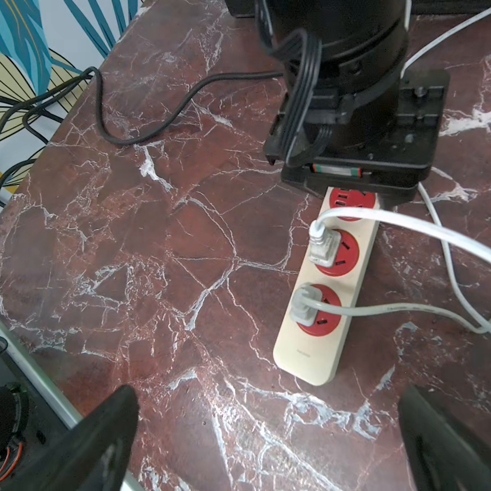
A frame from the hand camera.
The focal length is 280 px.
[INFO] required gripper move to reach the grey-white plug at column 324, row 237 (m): 0.039 right, 0.001 up, 0.119 forward
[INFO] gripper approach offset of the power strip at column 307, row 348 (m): 0.089
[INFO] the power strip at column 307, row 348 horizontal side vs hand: right
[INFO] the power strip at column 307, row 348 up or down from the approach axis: down
